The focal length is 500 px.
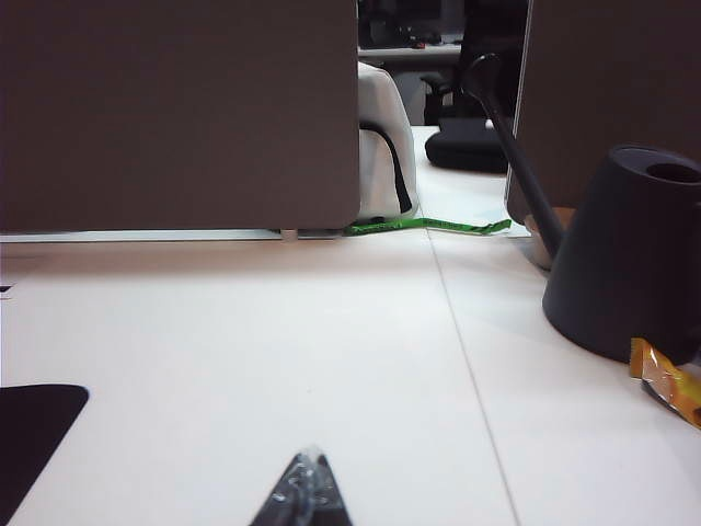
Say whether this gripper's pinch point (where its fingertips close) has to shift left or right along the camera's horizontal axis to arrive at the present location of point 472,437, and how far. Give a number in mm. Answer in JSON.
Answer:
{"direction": "right", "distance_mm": 98}

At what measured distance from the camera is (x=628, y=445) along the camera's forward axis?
0.376 meters

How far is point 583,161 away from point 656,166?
0.661 ft

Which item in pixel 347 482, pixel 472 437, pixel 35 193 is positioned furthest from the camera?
pixel 35 193

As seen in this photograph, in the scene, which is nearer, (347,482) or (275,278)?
(347,482)

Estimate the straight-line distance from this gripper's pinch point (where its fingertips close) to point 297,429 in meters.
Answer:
0.316

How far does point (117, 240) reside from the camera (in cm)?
71.5

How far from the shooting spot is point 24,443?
38.1cm

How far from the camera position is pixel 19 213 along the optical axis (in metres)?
0.681

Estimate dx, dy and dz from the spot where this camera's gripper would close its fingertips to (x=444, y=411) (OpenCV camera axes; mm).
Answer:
(81, 86, 314)

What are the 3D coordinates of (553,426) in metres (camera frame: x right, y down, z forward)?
(0.155, 0.130, 0.393)

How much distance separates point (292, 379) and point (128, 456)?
14.0 cm

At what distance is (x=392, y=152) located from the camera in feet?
2.327

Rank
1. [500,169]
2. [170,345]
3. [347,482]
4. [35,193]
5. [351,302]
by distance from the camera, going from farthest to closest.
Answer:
[500,169] > [35,193] > [351,302] > [170,345] > [347,482]

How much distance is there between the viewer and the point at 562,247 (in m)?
0.508

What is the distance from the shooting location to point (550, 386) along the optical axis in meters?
0.435

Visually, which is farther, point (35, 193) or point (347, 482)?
point (35, 193)

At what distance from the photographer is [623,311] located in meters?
0.446

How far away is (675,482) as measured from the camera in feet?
1.132

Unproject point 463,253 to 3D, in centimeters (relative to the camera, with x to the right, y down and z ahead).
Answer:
(14.3, -1.0, 66.4)

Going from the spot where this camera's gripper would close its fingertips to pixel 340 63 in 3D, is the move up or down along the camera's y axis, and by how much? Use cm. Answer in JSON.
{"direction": "up", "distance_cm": 27.0}

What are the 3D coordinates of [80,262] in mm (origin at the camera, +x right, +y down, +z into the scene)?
(-362, 1, 656)

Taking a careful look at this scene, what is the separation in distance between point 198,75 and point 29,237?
0.372m

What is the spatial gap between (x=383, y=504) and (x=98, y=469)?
0.208 m

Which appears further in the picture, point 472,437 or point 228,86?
point 228,86

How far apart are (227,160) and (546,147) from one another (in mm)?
407

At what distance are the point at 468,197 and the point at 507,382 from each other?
470 millimetres
